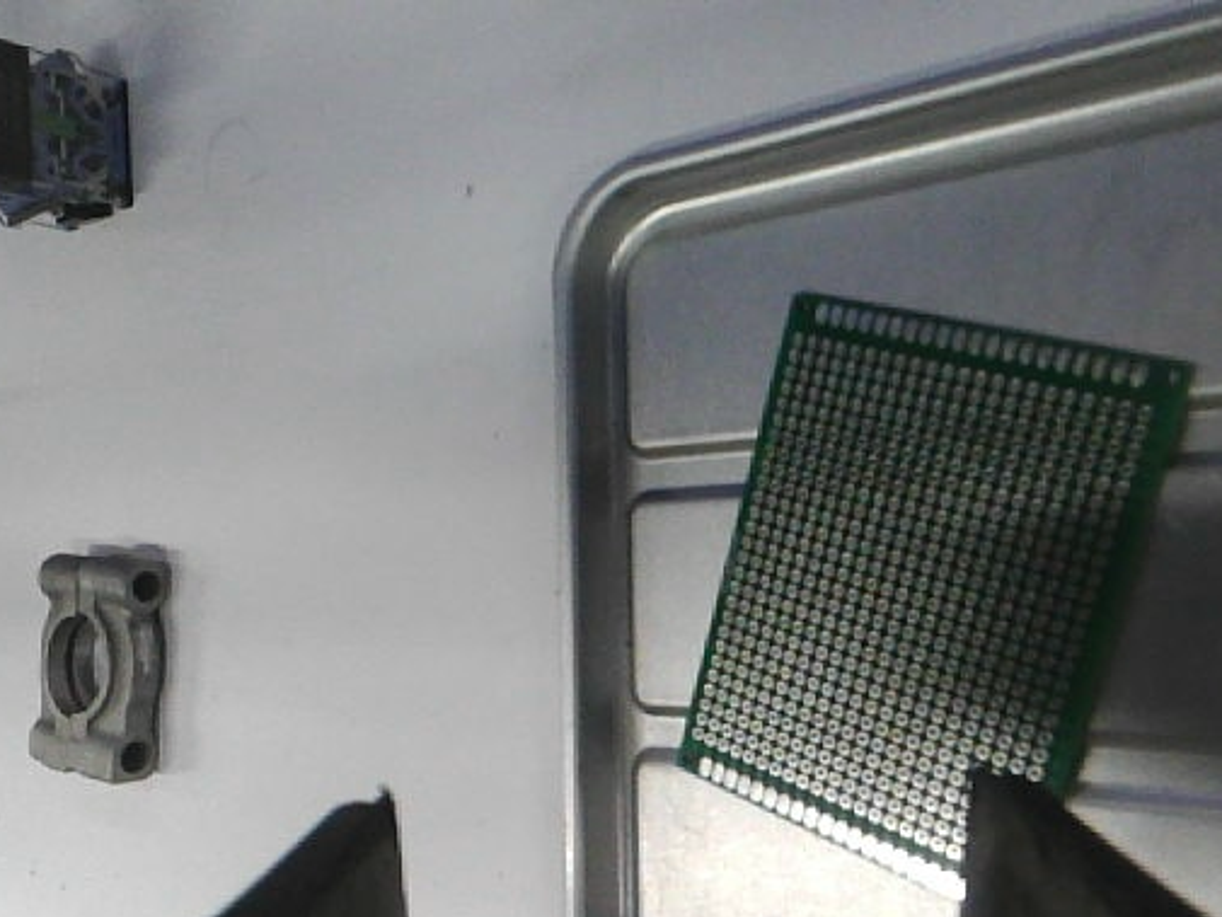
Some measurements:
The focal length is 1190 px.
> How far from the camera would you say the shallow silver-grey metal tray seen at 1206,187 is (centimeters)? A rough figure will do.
15 cm or so.
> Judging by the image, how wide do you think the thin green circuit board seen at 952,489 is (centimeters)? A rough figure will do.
6 cm, roughly.
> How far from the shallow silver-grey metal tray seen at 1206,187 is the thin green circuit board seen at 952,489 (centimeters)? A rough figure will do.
I get 5 cm.
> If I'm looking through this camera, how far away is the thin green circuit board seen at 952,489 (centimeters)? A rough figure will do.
Its depth is about 17 cm.
